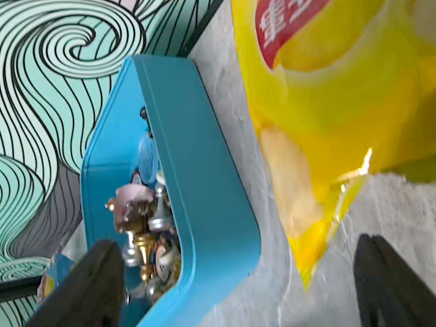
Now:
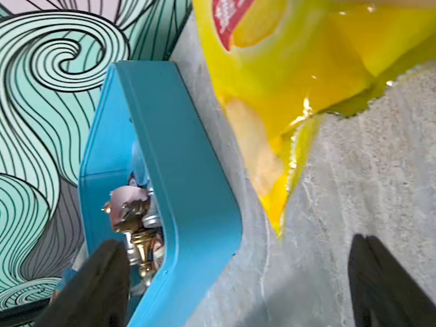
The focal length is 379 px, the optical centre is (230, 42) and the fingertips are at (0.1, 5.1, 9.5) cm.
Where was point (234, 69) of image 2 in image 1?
[278, 94]
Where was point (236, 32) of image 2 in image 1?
[284, 50]
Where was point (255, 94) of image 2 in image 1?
[302, 129]
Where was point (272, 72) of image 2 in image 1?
[329, 109]
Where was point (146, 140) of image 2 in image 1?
[164, 145]
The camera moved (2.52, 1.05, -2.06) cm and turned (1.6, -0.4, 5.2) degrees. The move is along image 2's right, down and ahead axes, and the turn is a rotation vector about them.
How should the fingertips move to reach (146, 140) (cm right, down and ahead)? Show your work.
Same point in image 1: (164, 145)
Lens distortion: small
Without the rotation = (164, 145) rotated by (-1.6, 0.4, -5.2) degrees = (176, 162)
Parallax in x = 176 - 146 = 30 px
Pixels from centre = 176 - 230 = -54 px
Depth = (focal length × move right - pixels from centre × move ahead) / parallax = (379 × 2.52 - (-54) × (-2.06)) / 30 = (955.08 - 111.24) / 30 = 843.84 / 30 = 28.1 cm
Right of the camera ≈ -6.2 cm
Down from the camera ≈ 6.8 cm
Offset = (right, down, depth) - fingertips = (-6.2, 6.8, 28.1) - (0.1, 5.1, 9.5) = (-6.3, 1.7, 18.6) cm
Is that point where the fingertips would close? no
